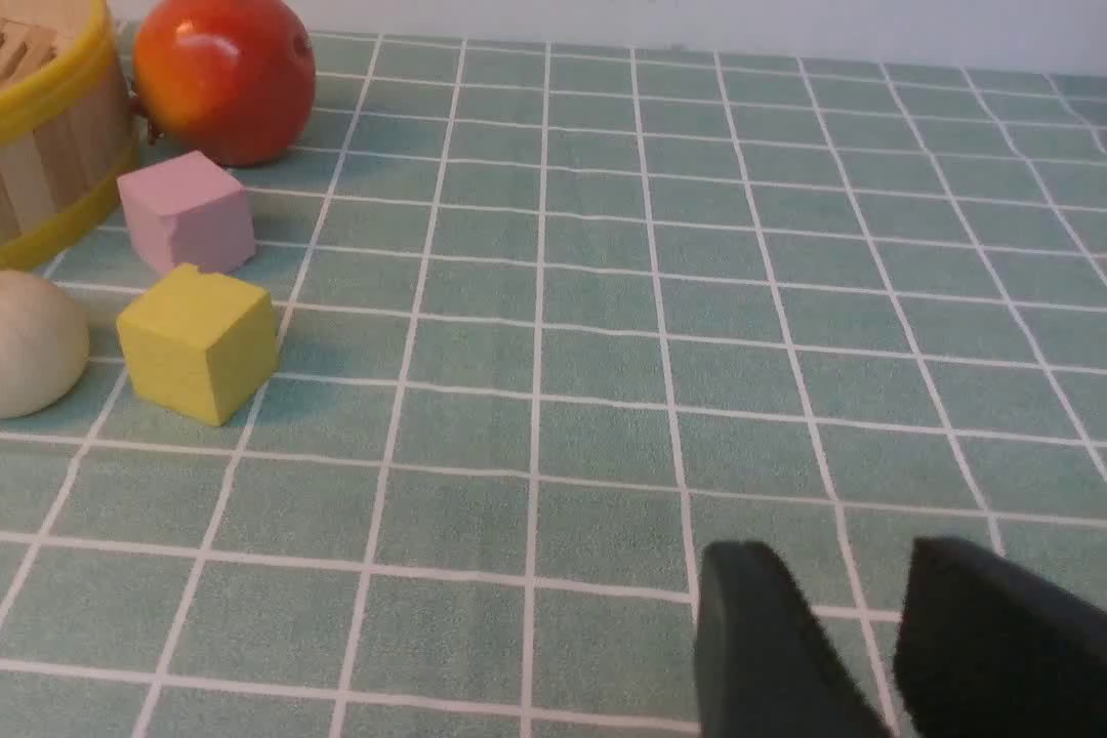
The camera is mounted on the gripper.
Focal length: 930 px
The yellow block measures 0.054 meters across.
